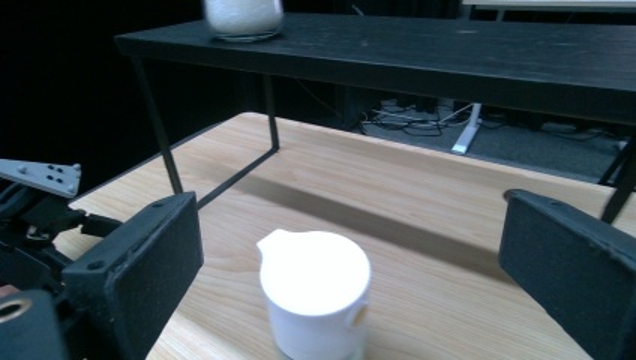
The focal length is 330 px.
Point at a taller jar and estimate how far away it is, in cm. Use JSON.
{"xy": [242, 18], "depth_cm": 25.7}
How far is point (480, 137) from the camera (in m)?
1.939
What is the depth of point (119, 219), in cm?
40.4
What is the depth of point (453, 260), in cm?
34.0
